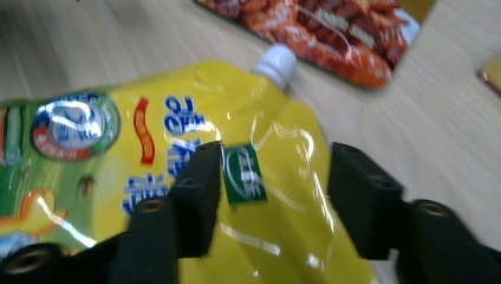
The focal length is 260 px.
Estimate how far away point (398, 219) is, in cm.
7.0
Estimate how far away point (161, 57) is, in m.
0.18
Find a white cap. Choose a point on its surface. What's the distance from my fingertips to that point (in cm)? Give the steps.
Where the fingertips would meet: at (270, 157), depth ~ 11.2 cm
White cap: at (275, 66), depth ~ 14.1 cm
Forward = object depth - fingertip depth = 14.1 - 11.2 = 2.9 cm
Right of the fingertips ~ 0.5 cm
Down from the fingertips ~ -4.8 cm
Distance = sqrt(forward**2 + right**2 + down**2) = sqrt(2.9**2 + 0.5**2 + (-4.8)**2) = 5.6 cm
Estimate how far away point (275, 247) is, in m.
0.12
